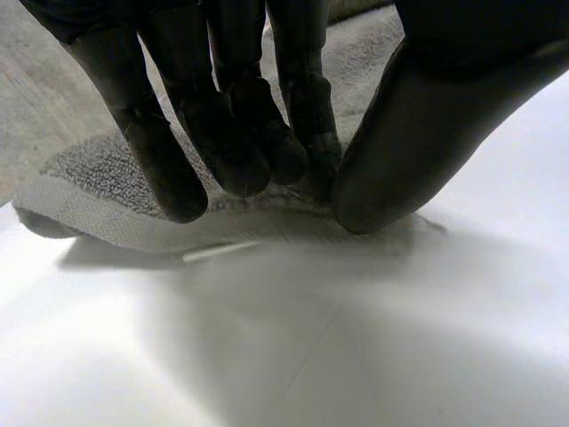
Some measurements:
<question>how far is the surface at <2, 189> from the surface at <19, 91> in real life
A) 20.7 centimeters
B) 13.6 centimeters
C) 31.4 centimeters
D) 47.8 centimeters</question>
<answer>B</answer>
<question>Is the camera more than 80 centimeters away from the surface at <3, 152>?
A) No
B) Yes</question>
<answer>A</answer>
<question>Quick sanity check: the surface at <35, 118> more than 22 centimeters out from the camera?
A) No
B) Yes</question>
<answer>B</answer>
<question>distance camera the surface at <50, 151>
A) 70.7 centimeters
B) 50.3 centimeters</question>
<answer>B</answer>
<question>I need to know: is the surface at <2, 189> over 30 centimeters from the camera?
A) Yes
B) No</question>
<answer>A</answer>
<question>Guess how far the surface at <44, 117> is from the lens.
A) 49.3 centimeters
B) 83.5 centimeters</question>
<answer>A</answer>
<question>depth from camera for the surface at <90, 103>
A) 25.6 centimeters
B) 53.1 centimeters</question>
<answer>B</answer>
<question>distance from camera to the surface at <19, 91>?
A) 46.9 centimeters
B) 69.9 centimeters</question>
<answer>A</answer>
